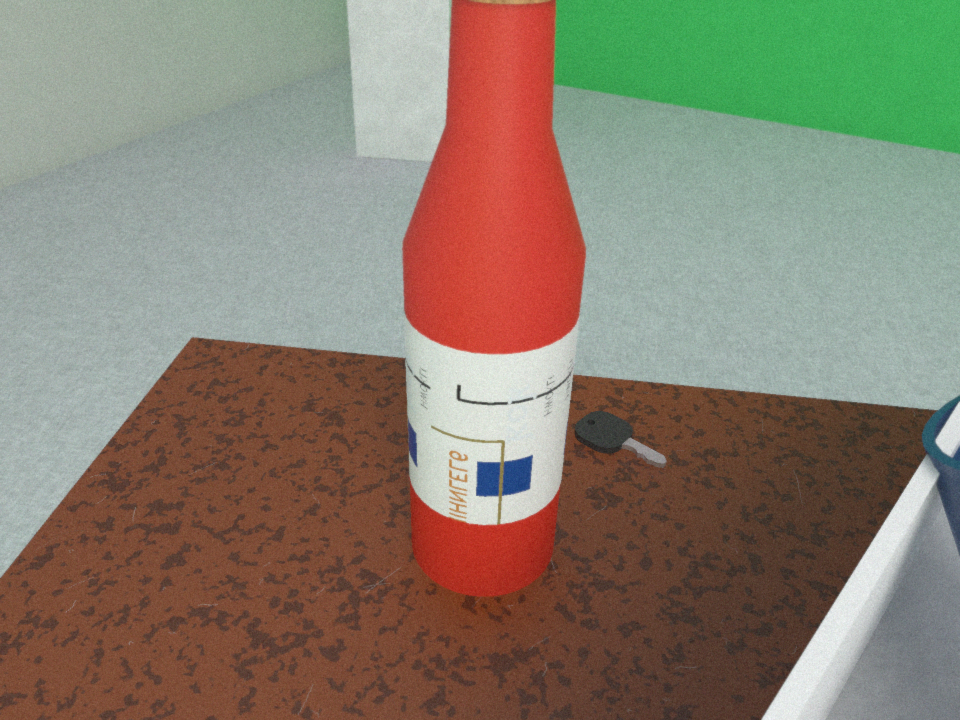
### What's nearer the camera in this picture, the key at (613, 437) or point (959, 397)?
point (959, 397)

### Give me the depth of point (446, 395). Measure in mm. Just the number.
265

### Is point (623, 265) more remote from the camera than point (497, 481)?
yes

### Which object, point (401, 222) or point (329, 706), has more distance to the camera?
point (401, 222)

### Let me know the depth of point (322, 109). Measure in mm. Just the number.
3322

### The key at (613, 437) to point (959, 397), how far in mm? Just the number.
178

